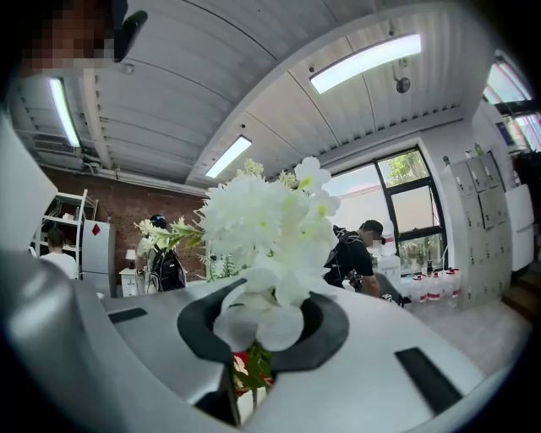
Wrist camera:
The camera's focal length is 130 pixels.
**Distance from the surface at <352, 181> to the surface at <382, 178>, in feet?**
2.0

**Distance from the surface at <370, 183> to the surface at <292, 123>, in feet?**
6.1

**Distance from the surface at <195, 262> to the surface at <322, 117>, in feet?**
13.0

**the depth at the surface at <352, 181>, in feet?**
7.7

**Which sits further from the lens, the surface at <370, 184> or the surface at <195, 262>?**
surface at <195, 262>

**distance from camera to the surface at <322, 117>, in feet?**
5.1

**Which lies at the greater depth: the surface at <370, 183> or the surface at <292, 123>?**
surface at <370, 183>

